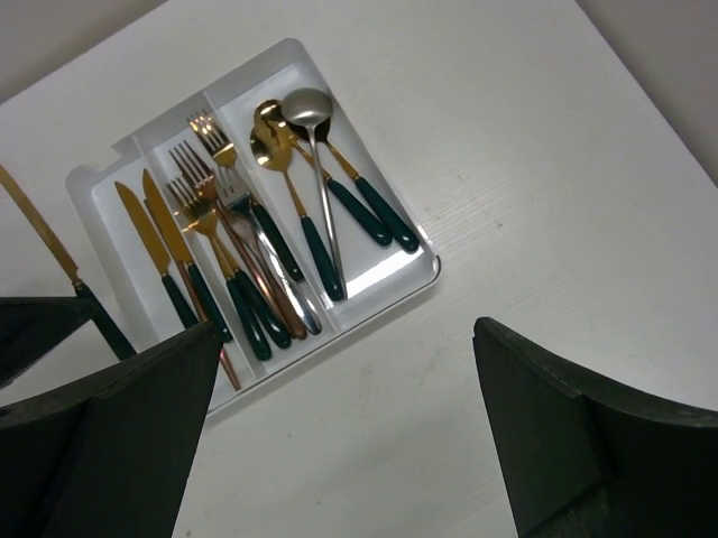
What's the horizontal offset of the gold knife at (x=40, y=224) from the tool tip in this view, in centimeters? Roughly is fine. left by 32cm
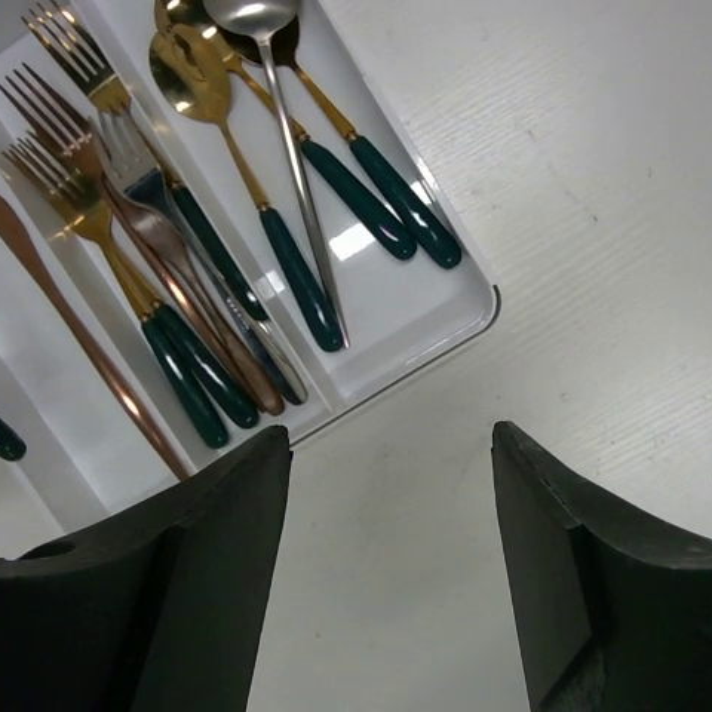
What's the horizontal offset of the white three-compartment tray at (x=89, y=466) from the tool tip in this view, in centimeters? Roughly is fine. left by 18cm
